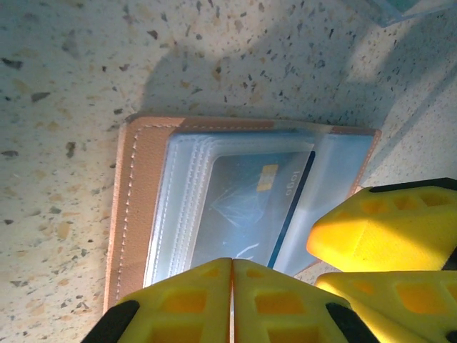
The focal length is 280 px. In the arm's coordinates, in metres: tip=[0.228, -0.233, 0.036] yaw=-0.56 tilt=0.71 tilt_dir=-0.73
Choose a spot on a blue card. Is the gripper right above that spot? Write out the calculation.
Blue card: at (243, 204)
Where the gripper would land: (204, 244)
Gap right in the picture ≈ 0.018 m
Gap up in the picture ≈ 0.011 m
Picture right, in the arm's axes = (cos(yaw), sin(yaw)) = (cos(-0.56), sin(-0.56)) = (0.847, -0.531)
Picture up, in the arm's axes = (-sin(yaw), cos(yaw)) = (0.531, 0.847)
Move = gap right × picture right + gap up × picture up = 0.018 × (0.847, -0.531) + 0.011 × (0.531, 0.847) = (0.021, 0.000) m
New position = tip + move = (0.228, -0.233) + (0.021, 0.000) = (0.249, -0.233) m
Distance to move = √(0.021² + 0.000²) = 0.021 m
Lined up (within 0.02 m)? 0.021 ≥ 0.02, so no
